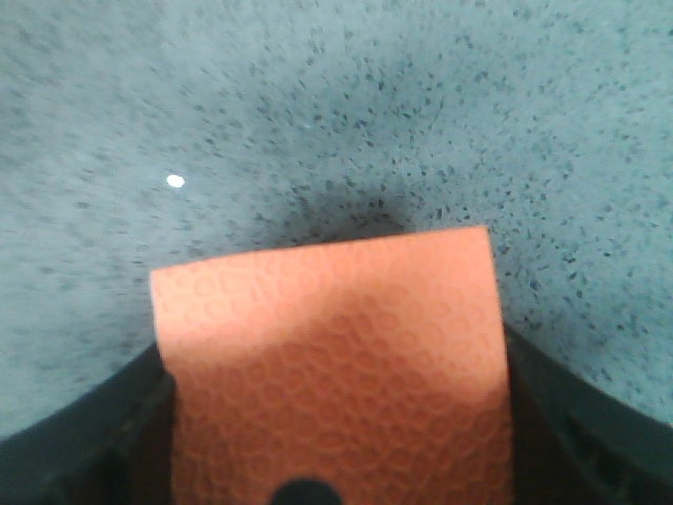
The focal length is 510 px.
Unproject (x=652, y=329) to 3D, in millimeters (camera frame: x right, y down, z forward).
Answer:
(100, 32, 165)

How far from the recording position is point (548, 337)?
16.6cm

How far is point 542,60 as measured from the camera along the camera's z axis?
177 mm

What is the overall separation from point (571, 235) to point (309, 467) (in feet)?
0.40

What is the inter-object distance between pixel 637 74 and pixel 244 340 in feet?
0.53

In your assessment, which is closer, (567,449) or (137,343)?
(567,449)

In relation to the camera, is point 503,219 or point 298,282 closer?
point 298,282

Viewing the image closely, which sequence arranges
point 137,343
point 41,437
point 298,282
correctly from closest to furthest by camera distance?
point 41,437 → point 298,282 → point 137,343

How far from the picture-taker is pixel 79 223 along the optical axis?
6.83 inches

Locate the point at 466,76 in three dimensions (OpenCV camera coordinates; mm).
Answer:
(44, -52, 177)

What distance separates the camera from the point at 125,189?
17.5 cm

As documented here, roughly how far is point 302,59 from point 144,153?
0.06 metres

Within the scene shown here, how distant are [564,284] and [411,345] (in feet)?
0.32

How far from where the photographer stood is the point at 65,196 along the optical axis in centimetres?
17.5

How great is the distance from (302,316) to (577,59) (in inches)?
5.61

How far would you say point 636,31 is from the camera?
0.18m

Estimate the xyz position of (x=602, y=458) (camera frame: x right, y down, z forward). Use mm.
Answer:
(35, 31, 69)

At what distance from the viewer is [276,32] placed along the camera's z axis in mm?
180

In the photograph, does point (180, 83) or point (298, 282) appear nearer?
point (298, 282)

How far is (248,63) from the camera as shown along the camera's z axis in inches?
7.05

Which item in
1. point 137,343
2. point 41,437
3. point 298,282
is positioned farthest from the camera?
point 137,343

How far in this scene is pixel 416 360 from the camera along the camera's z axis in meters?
0.09

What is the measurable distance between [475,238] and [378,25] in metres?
0.11
